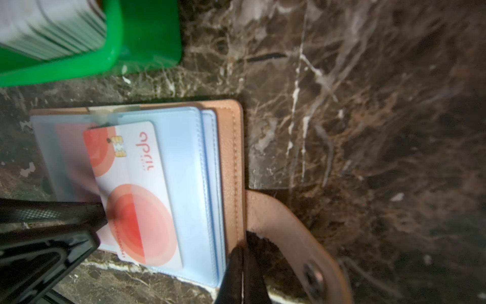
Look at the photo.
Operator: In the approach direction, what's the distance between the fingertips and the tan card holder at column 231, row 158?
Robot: 0.009 metres
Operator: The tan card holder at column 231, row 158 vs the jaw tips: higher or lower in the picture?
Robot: higher
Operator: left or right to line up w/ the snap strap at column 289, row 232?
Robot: right
